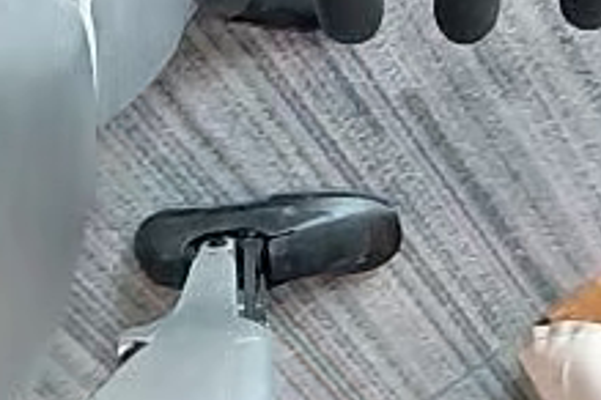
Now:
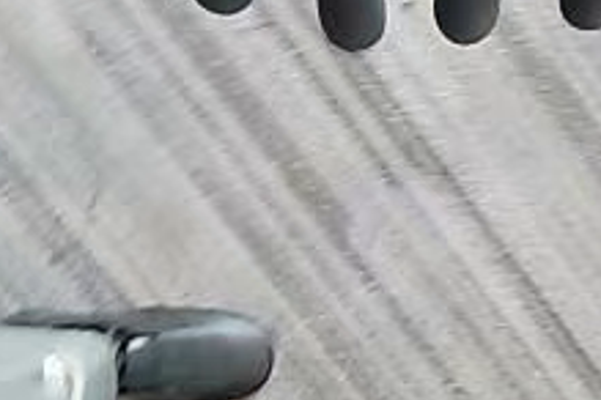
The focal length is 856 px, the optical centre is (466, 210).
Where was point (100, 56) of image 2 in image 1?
out of view
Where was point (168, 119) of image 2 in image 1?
out of view
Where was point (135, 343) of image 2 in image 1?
out of view
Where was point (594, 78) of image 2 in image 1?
out of view
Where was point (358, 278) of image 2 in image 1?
out of view
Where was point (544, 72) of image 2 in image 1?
out of view
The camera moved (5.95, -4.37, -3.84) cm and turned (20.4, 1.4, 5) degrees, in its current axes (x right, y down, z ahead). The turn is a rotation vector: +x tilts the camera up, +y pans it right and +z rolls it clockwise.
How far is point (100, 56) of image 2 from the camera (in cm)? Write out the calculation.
Match in image 1: out of view, so can't triangulate
Estimated depth ≈ 60.1 cm
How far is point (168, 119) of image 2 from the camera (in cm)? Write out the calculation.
Match in image 1: out of view, so can't triangulate
Estimated depth ≈ 61.2 cm
